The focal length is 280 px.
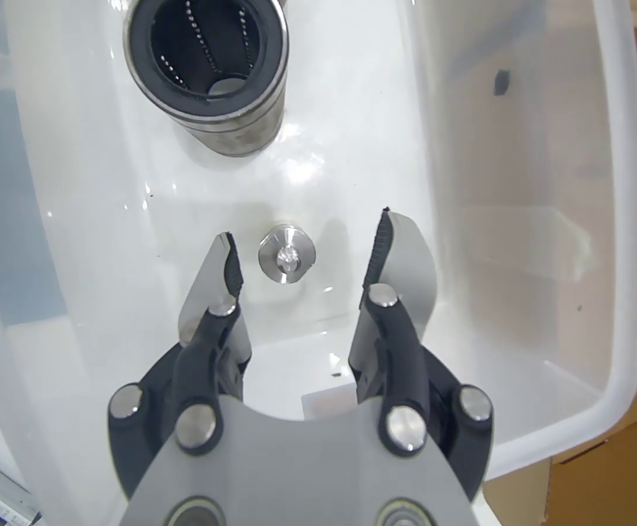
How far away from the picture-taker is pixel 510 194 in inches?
4.77

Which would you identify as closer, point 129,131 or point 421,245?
point 421,245

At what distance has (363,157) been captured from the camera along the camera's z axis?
0.162 m

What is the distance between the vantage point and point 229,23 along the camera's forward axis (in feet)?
0.290

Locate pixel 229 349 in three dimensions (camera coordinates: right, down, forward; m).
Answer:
(-0.026, 0.025, 0.082)

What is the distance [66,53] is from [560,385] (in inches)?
11.01

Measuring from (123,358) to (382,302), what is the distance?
0.538 ft

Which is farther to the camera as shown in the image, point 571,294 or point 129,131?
point 129,131

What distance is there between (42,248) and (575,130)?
0.819 ft

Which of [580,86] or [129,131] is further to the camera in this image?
[129,131]

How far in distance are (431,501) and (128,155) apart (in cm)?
18.2

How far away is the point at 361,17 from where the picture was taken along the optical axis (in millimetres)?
142

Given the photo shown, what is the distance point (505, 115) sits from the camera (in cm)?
11.0

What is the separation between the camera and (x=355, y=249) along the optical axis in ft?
0.569

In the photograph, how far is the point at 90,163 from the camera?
0.139 m

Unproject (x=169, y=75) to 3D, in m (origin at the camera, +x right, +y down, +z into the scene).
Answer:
(-0.053, -0.065, 0.089)

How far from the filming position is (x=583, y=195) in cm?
9.0

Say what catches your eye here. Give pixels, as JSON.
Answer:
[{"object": "small silver stud", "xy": [287, 258]}]
